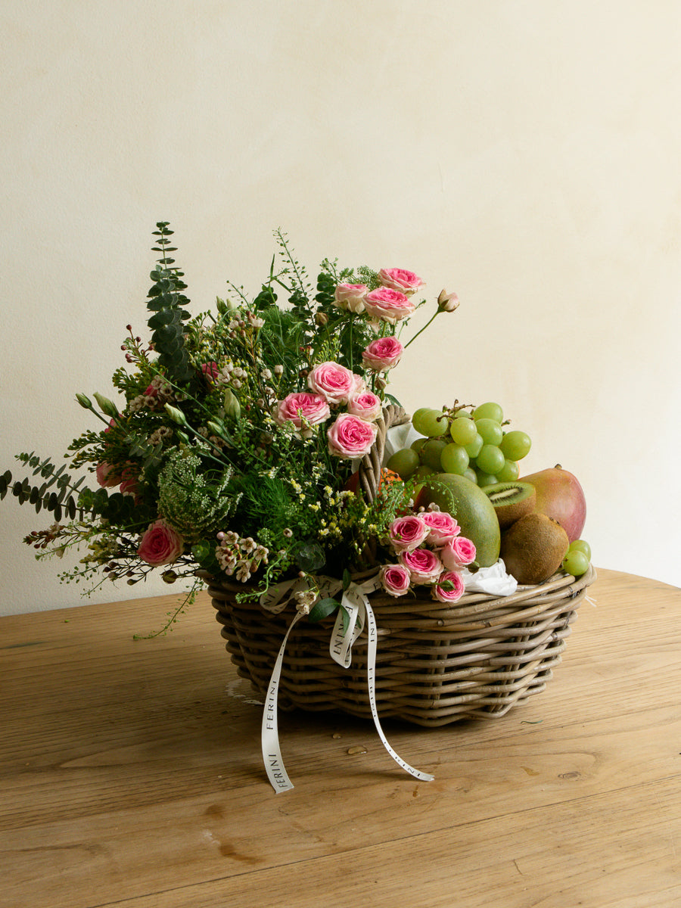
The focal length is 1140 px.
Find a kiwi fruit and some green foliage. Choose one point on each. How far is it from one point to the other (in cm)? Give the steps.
Kiwi fruit: at (534, 548), depth ≈ 115.0 cm
Green foliage: at (169, 312), depth ≈ 112.0 cm
Gap in the image plane ≈ 43.2 cm
Depth gap = 115.0 − 112.0 = 3.0 cm
Total distance = √(gap in the image plane² + depth gap²) = √(43.2² + 3.0²) = 43.3 cm
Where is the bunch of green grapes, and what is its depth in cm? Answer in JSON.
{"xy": [463, 446], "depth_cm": 127.4}
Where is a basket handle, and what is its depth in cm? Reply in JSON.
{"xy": [378, 449], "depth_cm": 113.9}
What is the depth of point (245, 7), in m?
1.75
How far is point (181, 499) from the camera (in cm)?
106.3
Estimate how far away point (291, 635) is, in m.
1.13
